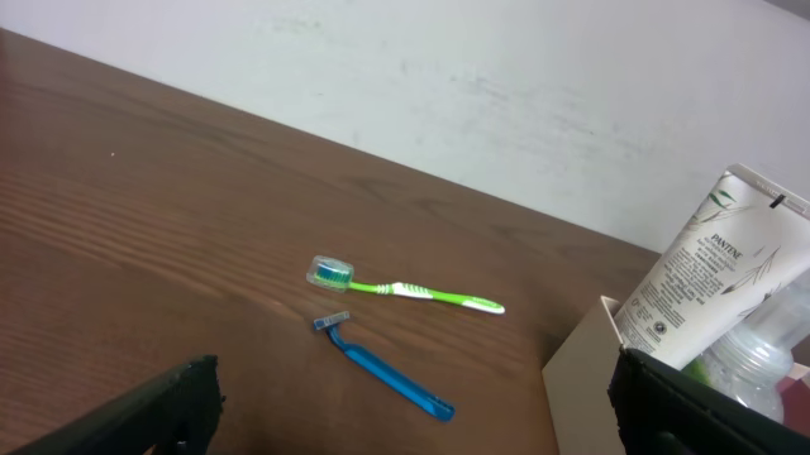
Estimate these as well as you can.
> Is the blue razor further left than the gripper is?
no
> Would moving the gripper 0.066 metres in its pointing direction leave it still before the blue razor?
yes
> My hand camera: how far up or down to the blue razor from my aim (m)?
0.159 metres down
